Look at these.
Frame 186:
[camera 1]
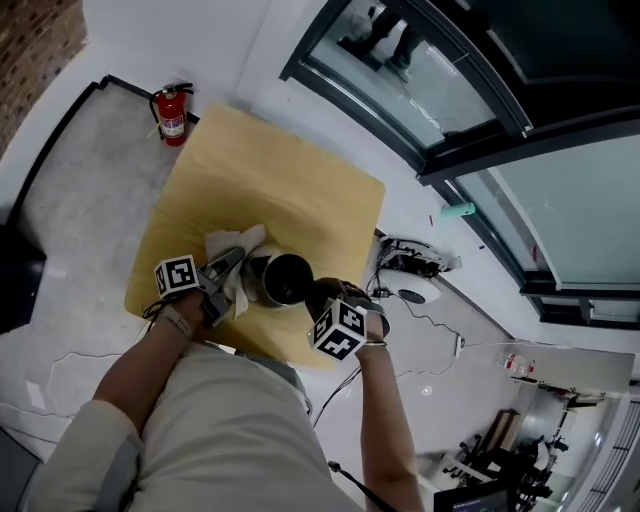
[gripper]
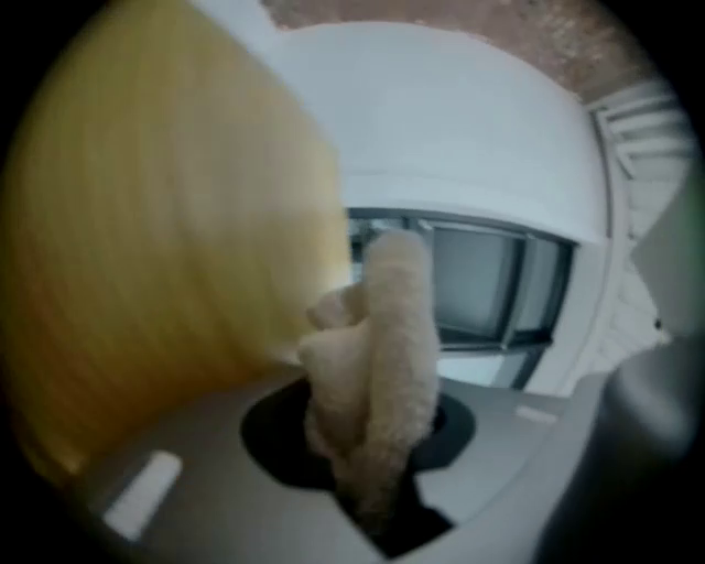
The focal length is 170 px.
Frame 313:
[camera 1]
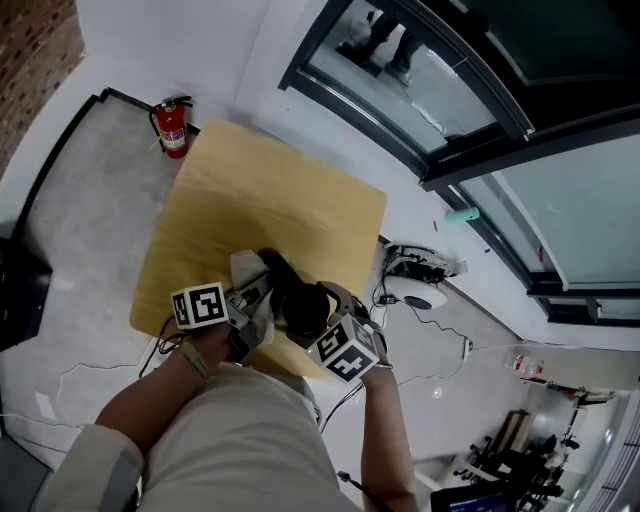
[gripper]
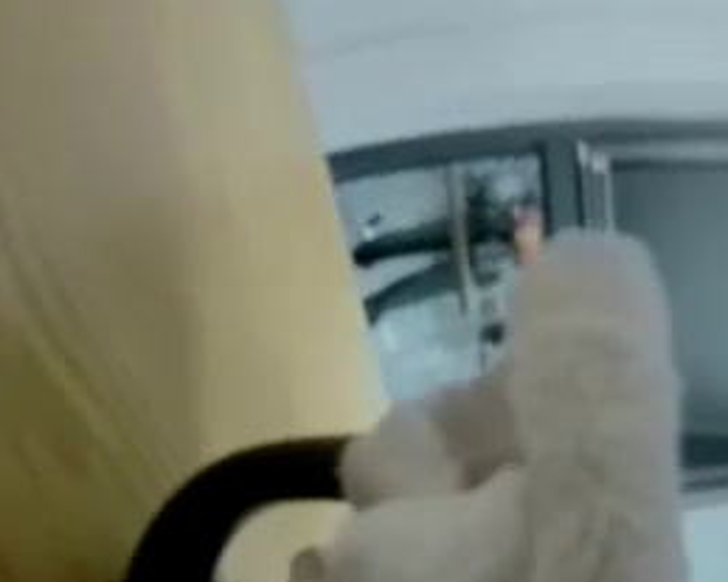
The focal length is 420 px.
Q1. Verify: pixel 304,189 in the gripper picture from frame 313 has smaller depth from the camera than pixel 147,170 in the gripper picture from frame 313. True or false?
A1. False.

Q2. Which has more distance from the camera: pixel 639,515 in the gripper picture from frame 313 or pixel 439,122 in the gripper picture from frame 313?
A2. Pixel 439,122 in the gripper picture from frame 313.

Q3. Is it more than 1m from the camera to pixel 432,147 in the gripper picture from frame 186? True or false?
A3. False.

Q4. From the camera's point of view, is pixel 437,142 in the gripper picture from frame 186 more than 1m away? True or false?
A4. False.

